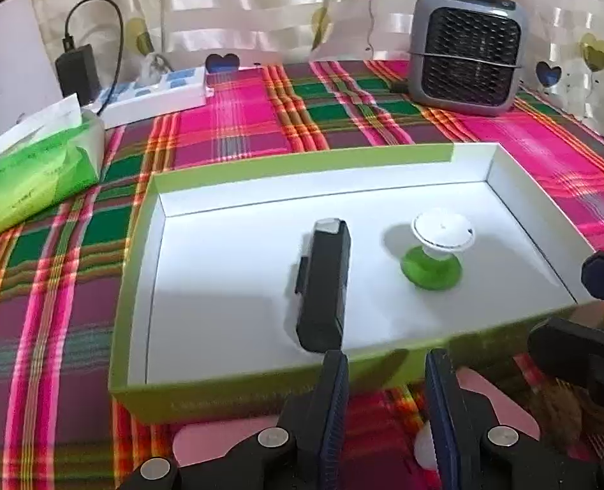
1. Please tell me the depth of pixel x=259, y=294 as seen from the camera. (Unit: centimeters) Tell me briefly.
Seen from the camera, pixel x=259, y=294 lies at a depth of 20.5 cm.
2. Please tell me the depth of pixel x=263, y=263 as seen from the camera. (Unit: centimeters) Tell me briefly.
Seen from the camera, pixel x=263, y=263 lies at a depth of 22.1 cm.
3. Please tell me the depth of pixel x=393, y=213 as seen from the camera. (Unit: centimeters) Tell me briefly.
Seen from the camera, pixel x=393, y=213 lies at a depth of 24.7 cm.
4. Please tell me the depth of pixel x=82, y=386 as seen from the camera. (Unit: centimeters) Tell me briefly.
Seen from the camera, pixel x=82, y=386 lies at a depth of 16.9 cm.
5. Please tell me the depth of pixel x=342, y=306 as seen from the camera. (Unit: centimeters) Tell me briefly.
Seen from the camera, pixel x=342, y=306 lies at a depth of 18.0 cm.
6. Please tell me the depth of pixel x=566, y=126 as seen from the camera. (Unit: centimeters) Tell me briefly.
Seen from the camera, pixel x=566, y=126 lies at a depth of 37.0 cm.
